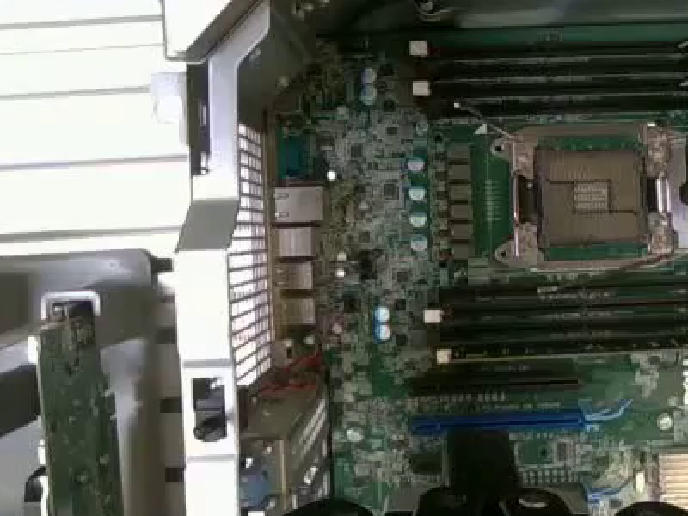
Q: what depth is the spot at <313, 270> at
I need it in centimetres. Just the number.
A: 35.1
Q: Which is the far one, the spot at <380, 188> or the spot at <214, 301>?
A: spot at <380, 188>
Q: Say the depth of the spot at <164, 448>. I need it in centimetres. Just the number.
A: 39.6
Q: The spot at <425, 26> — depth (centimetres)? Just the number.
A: 34.3
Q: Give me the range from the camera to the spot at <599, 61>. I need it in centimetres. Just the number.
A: 33.7
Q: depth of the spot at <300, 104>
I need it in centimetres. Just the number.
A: 35.2
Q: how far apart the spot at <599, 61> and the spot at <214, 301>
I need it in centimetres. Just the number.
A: 24.1
